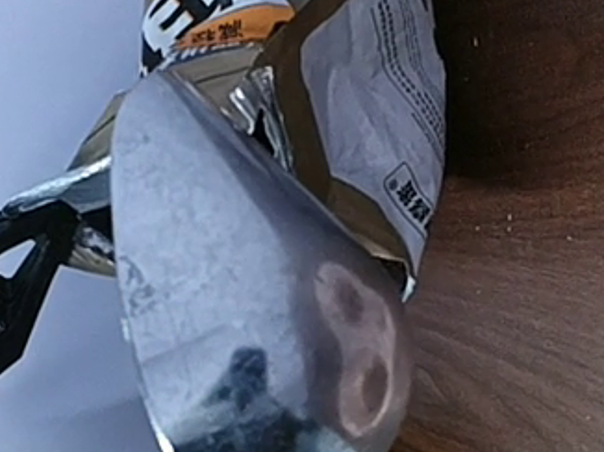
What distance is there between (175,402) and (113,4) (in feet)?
2.20

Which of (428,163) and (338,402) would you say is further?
(428,163)

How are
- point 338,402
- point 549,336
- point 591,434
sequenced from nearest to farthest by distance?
point 338,402
point 591,434
point 549,336

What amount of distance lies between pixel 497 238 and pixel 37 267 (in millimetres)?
229

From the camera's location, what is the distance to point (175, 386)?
3.29 inches

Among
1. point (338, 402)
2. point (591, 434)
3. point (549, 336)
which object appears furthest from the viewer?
point (549, 336)

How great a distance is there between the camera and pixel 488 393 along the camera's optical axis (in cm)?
32.8

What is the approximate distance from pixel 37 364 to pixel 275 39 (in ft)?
1.88

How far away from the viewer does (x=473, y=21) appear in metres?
0.32

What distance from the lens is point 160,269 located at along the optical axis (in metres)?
0.09

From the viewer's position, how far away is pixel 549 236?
0.917ft

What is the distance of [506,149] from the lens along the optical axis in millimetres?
306

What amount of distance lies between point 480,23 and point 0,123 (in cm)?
52.6

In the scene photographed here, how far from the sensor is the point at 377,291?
0.316 ft

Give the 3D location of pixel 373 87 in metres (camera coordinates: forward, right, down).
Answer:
(0.269, 0.032, -0.060)

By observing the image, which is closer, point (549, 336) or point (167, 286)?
point (167, 286)

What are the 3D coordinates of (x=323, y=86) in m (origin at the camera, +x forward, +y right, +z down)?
(0.241, 0.009, -0.054)

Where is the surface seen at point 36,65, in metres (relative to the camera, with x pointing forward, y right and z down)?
(0.637, -0.290, -0.181)

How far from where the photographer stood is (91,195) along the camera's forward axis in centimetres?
25.0

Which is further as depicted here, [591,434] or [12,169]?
[12,169]

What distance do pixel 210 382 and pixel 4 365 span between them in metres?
0.23

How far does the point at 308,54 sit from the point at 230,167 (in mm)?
141

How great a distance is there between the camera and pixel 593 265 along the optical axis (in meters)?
0.25
